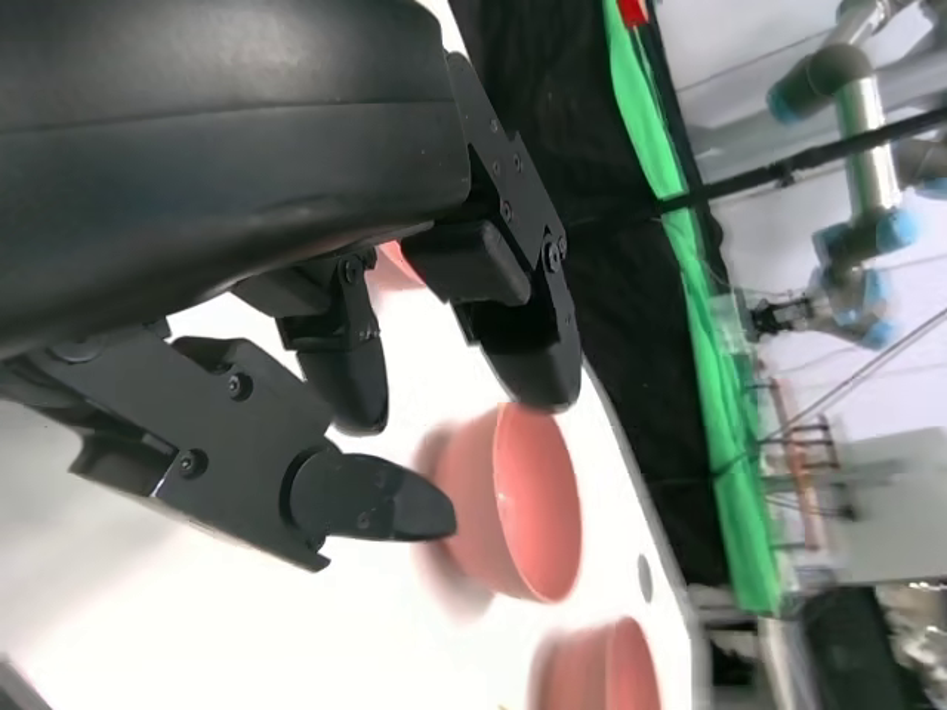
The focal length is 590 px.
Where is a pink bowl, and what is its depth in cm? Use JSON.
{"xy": [530, 496], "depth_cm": 39.7}
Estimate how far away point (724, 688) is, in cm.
146.0
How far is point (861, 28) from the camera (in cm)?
147.9
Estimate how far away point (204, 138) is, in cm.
5.7
